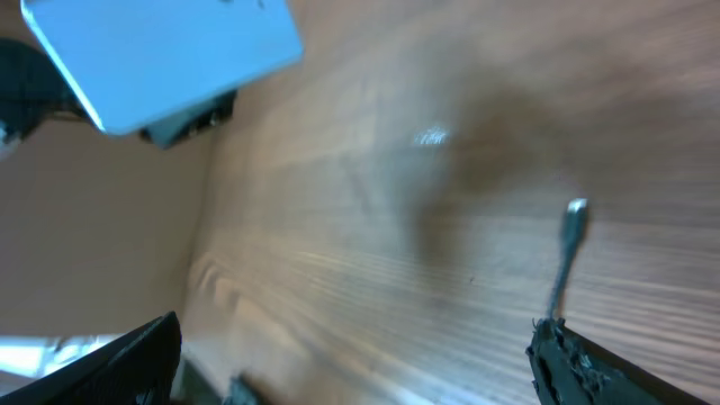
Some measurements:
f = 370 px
Operator: Estimate depth: the surface at [227, 74].
A) 329 millimetres
B) 157 millimetres
C) 227 millimetres
D) 109 millimetres
Robot: C) 227 millimetres
Operator: From where this photo was taken, how far away is the surface at [320, 110]?
A) 265 millimetres
B) 1223 millimetres
C) 569 millimetres
Robot: C) 569 millimetres
Operator: So how far away from us is the surface at [434, 160] in this picture?
A) 671 millimetres
B) 369 millimetres
C) 203 millimetres
Robot: B) 369 millimetres
